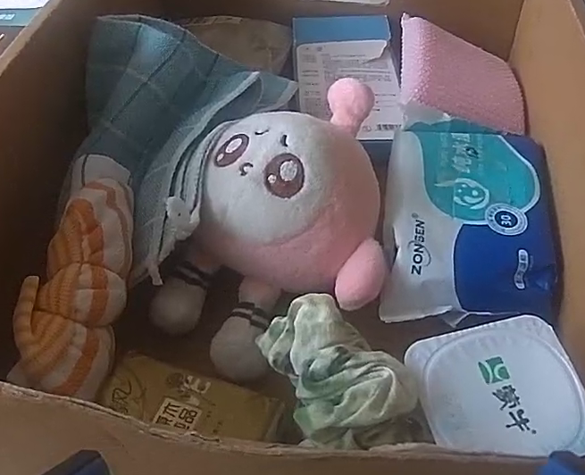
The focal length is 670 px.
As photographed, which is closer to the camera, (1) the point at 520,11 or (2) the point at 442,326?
(2) the point at 442,326

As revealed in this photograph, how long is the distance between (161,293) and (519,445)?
174 mm

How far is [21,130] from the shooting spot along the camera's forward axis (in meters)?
0.299

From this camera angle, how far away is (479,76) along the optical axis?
40.2 cm

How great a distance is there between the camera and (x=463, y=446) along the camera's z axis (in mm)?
214

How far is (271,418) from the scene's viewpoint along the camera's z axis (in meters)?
0.258

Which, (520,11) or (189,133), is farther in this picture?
(520,11)

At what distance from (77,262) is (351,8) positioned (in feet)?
0.947

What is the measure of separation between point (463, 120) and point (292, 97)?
0.353 feet

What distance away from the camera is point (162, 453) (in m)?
0.177

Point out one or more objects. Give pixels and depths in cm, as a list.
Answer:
- green crumpled cloth (337, 372): 22.4 cm
- white tub (502, 395): 22.6 cm
- teal checked cloth (158, 95): 34.3 cm
- pink sponge (457, 73): 39.5 cm
- orange striped cloth (78, 301): 26.6 cm
- pink plush toy (292, 203): 28.6 cm

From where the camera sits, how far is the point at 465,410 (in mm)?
222

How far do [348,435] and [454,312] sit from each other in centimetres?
9.6

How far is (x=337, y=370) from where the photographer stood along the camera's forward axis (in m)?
0.224

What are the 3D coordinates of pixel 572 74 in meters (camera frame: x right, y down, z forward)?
(0.143, -0.087, 0.317)

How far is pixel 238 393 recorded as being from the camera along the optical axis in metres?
0.265

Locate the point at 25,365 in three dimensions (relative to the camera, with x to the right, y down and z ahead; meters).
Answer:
(-0.109, 0.050, 0.252)

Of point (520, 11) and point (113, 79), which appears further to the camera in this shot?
point (520, 11)
